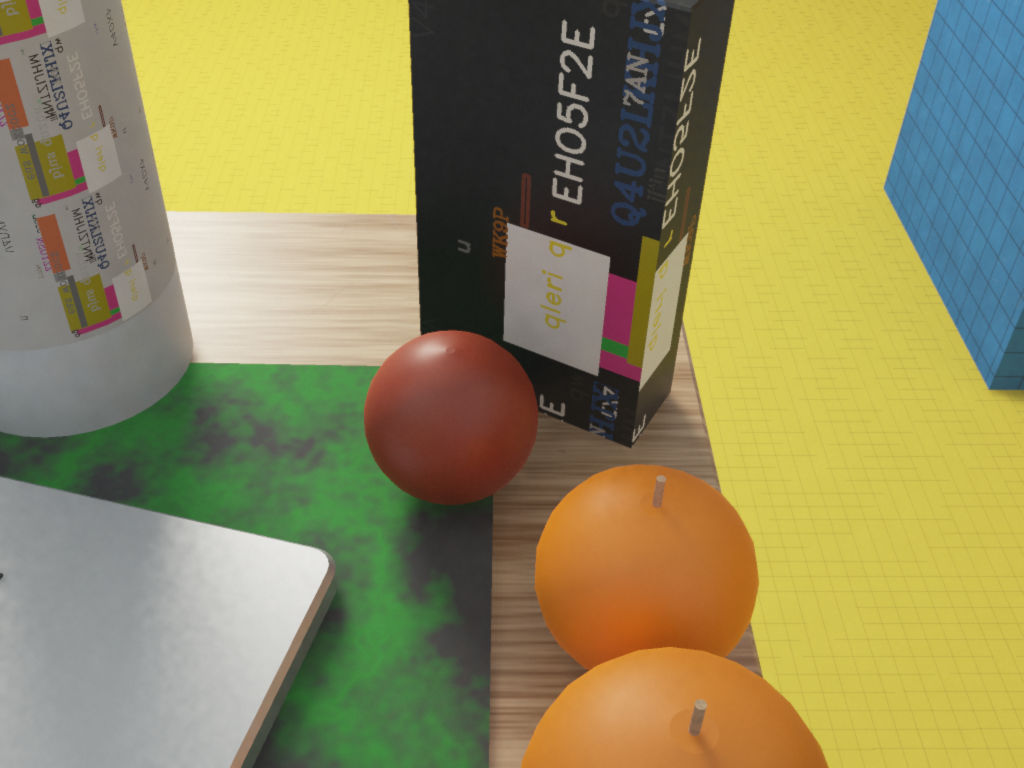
Q: how wide would u say the ball near (450, 417) is
Use centimetres. A rough figure will do. Return JSON.
A: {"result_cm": 5}
